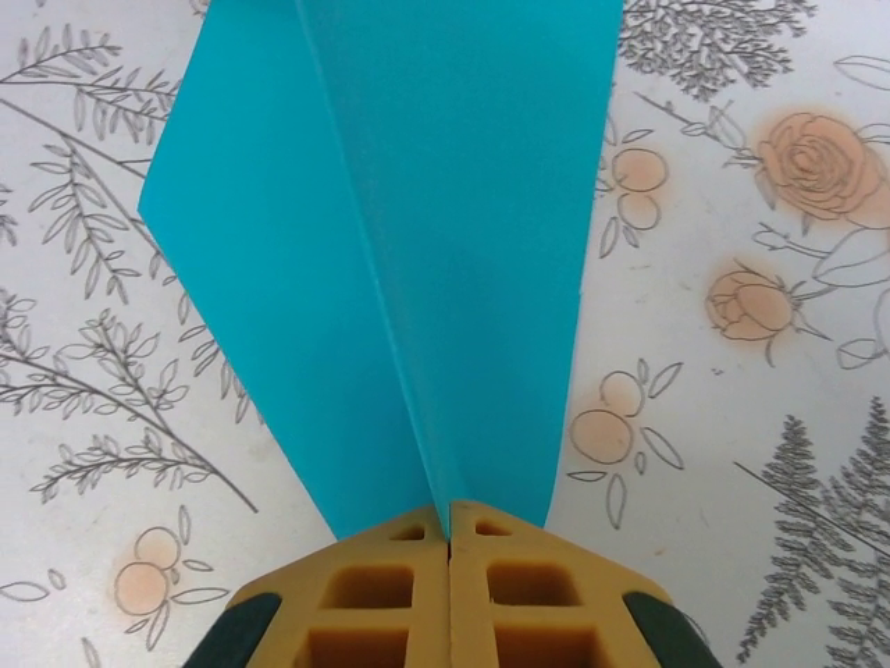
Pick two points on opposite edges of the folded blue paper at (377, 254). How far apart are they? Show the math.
True size ≈ 9.6 cm
Endpoints: (146, 221), (580, 283)
Size in pixels = √((580 − 146)² + (283 − 221)²) = 438 px
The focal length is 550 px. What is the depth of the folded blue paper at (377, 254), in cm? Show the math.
Distance from the camera = focal length × true size ÷ size in pixels = 550 × 9.6 ÷ 438 = 12.1 cm
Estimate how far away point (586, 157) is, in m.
0.124
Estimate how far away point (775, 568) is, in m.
0.109
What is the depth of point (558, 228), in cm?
11.9
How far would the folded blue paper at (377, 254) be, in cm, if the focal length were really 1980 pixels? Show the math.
Distance from the camera = focal length × true size ÷ size in pixels = 1980 × 9.6 ÷ 438 = 43.4 cm
